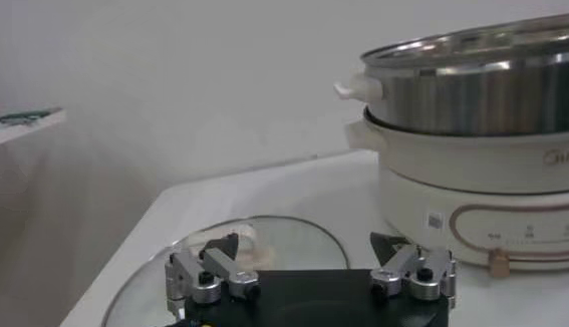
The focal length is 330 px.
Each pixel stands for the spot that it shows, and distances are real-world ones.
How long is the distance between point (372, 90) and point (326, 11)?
344 mm

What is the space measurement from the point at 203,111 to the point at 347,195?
13.65 inches

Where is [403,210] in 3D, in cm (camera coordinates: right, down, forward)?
(13.7, 5.4, 37.7)

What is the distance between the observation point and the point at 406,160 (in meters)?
0.35

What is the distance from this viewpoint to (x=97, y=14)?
2.024 feet

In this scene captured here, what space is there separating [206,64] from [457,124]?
0.50 metres

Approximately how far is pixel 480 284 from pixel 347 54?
47.6 cm

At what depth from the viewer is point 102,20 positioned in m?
0.62

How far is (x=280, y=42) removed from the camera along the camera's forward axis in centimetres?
64.1

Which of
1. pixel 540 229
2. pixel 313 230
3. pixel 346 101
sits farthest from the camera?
pixel 346 101

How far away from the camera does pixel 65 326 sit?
1.238 feet

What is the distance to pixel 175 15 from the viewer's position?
621 millimetres

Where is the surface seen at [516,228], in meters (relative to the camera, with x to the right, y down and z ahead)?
(0.212, 0.059, 0.296)

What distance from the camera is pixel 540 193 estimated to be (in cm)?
28.2

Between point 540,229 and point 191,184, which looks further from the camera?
point 191,184

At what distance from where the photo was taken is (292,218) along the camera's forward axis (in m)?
0.50

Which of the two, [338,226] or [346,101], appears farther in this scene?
[346,101]

